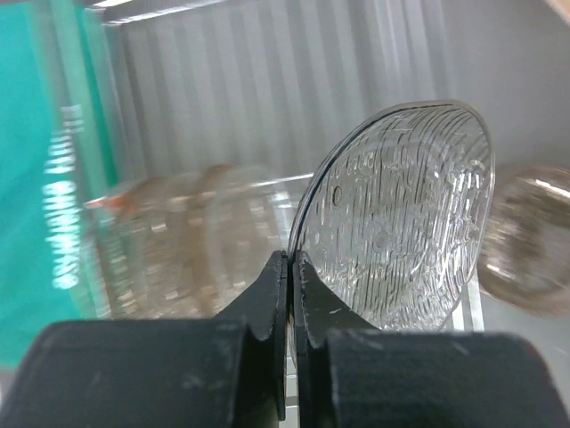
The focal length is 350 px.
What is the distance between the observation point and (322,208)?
15.7 cm

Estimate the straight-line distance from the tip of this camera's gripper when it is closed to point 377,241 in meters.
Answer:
0.06

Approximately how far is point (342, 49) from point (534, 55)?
0.644 ft

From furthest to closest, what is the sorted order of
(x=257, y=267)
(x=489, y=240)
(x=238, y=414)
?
(x=489, y=240)
(x=257, y=267)
(x=238, y=414)

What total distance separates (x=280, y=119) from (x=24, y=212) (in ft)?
0.94

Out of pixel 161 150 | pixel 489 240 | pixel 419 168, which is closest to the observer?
pixel 419 168

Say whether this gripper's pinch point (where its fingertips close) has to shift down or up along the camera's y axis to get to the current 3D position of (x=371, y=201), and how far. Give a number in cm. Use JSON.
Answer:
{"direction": "up", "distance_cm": 2.6}

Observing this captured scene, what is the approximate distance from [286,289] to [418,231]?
0.12 m

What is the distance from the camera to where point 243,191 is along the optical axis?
1.207 feet

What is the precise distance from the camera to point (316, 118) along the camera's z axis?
37.7 cm

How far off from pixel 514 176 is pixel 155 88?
0.40 meters

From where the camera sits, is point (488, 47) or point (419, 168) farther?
point (488, 47)

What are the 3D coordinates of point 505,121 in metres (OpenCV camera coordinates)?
(0.226, -0.097, 0.361)

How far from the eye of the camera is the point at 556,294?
0.36 metres

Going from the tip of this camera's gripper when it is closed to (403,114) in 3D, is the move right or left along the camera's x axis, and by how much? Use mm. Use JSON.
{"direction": "right", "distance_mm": 52}

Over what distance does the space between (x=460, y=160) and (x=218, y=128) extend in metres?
0.27

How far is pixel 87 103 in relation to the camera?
1.161ft

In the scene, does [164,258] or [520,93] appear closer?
[164,258]

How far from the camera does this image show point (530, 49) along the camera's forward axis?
0.35 metres

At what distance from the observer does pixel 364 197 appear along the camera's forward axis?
17.1 cm

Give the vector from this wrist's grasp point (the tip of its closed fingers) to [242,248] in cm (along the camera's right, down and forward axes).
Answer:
(-4.6, 1.3, 18.3)

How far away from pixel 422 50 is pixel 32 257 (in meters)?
0.47

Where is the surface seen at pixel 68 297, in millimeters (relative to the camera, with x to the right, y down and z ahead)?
(-249, 93, 387)

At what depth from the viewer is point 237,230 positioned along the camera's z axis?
0.33 m

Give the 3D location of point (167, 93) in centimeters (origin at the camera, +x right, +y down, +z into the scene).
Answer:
(-13.6, -13.6, 38.7)

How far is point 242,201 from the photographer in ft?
1.17

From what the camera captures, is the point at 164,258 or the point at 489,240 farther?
the point at 489,240
